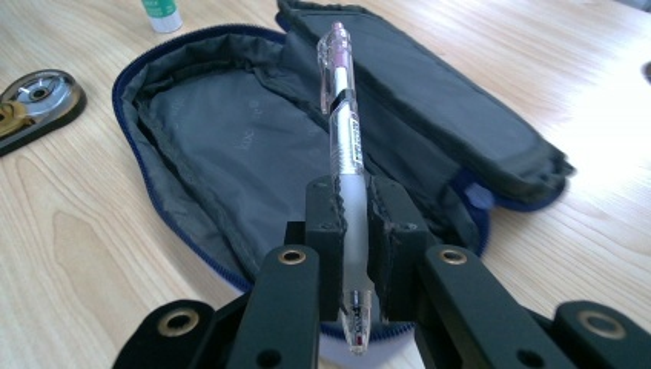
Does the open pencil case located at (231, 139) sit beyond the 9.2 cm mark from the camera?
Yep.

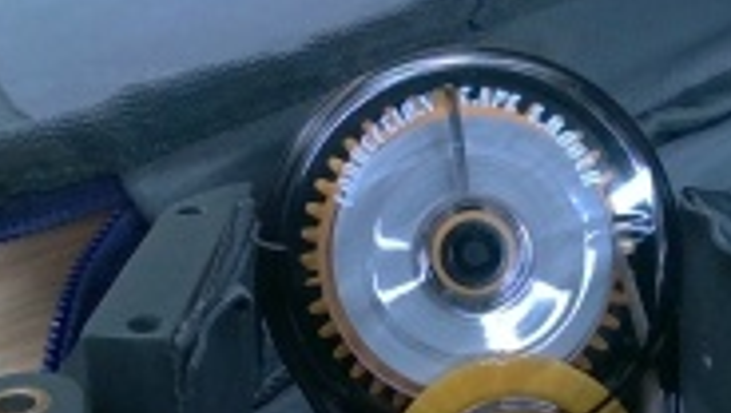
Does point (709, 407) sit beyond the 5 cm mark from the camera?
Yep.

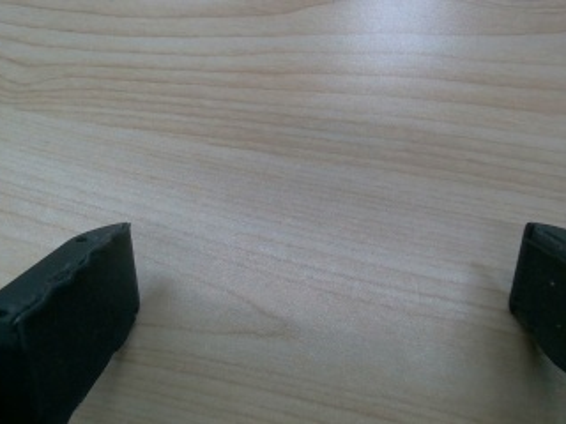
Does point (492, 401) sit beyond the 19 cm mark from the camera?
Nope.

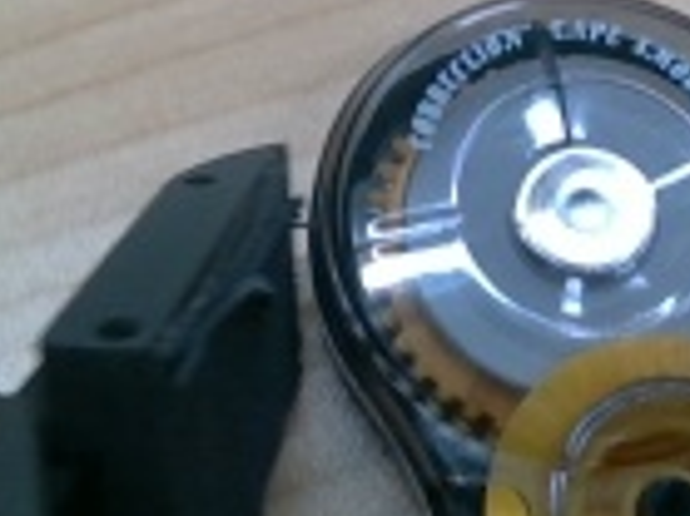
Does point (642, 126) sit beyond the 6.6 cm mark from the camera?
Yep.

